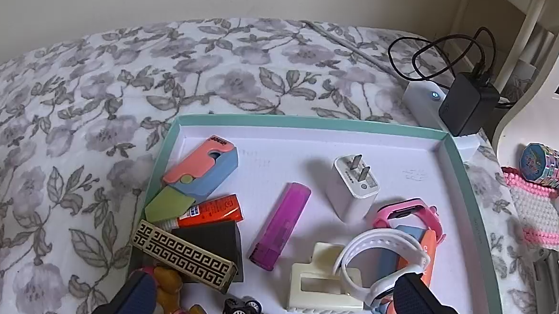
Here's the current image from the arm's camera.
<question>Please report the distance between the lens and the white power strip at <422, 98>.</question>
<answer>32cm, roughly.</answer>
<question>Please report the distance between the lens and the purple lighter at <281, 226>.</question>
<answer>24cm, roughly.</answer>
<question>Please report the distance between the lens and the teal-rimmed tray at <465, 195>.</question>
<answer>25cm, roughly.</answer>
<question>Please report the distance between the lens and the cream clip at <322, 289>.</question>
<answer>19cm, roughly.</answer>
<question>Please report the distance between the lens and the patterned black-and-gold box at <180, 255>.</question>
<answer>19cm, roughly.</answer>
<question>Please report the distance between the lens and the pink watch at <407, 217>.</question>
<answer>25cm, roughly.</answer>
